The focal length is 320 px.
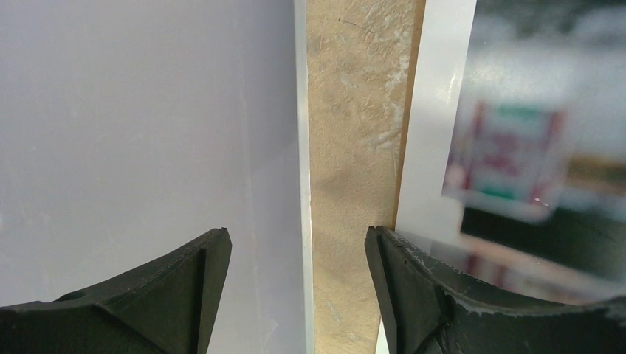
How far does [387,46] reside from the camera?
4.99 inches

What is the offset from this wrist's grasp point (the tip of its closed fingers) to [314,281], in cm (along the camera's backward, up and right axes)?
(-4.0, -3.5, 0.6)

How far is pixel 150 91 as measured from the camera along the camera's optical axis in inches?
5.87

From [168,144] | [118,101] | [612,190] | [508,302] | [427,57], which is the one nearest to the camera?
[508,302]

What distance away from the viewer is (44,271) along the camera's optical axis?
0.425 ft

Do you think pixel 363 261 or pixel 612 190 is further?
pixel 363 261

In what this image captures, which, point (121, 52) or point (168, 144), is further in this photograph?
point (168, 144)

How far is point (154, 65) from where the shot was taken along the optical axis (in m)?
0.148

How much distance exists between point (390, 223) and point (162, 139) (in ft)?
0.388

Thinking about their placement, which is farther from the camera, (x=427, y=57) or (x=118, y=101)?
(x=118, y=101)

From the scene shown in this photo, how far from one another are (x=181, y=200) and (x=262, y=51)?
97 millimetres

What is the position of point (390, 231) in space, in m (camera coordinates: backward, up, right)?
(-0.134, -0.022, 0.031)

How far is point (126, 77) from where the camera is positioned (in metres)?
0.140

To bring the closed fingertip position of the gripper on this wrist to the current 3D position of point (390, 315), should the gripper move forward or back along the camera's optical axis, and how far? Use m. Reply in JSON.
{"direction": "back", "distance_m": 0.023}

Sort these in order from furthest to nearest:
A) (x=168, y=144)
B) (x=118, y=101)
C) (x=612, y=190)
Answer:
(x=168, y=144) → (x=118, y=101) → (x=612, y=190)

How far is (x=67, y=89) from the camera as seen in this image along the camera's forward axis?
0.124 meters

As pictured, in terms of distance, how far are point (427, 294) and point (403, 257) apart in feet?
0.076

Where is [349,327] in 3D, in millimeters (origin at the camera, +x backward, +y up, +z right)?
(-179, -84, 18)

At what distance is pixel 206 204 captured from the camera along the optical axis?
18.4cm

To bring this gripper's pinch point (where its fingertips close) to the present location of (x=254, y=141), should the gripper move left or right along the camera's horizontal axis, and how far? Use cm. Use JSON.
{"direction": "left", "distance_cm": 3.2}

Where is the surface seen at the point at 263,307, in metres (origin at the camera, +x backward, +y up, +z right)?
(-0.234, -0.094, -0.040)

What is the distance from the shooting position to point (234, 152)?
7.51 inches

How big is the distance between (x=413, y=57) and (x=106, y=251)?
160 mm

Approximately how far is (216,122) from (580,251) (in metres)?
0.171

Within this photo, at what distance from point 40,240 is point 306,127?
5.06 inches

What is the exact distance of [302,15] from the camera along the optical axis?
0.154 m

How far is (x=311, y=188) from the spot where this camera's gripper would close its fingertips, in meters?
0.032
